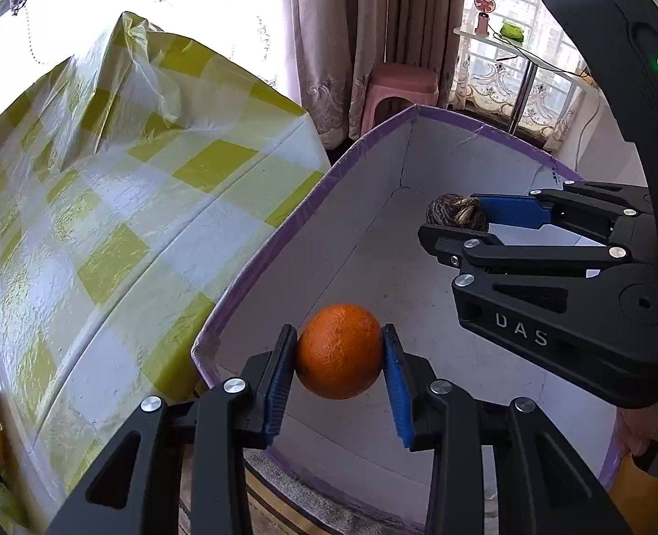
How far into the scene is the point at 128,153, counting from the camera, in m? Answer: About 0.238 meters.
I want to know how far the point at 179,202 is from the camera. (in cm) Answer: That's 18.5 centimeters.
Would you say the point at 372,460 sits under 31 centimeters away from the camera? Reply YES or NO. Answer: YES
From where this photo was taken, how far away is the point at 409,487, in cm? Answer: Its depth is about 16.4 centimeters.
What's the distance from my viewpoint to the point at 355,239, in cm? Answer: Its depth is about 28.4 centimeters.
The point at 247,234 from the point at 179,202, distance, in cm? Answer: approx 6.9 centimeters
